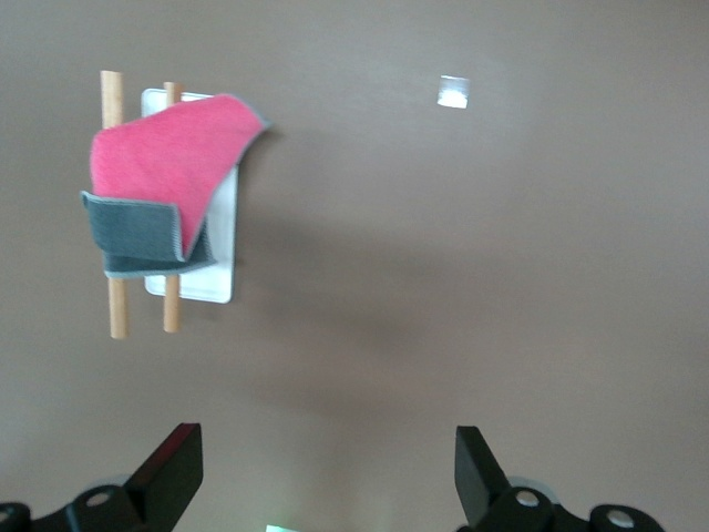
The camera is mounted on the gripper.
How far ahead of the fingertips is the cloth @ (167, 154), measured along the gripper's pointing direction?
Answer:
23.1cm
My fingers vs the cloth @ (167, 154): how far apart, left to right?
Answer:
left 16.0cm
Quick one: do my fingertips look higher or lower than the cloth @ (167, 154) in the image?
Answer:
lower
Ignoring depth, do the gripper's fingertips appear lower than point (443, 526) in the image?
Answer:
no
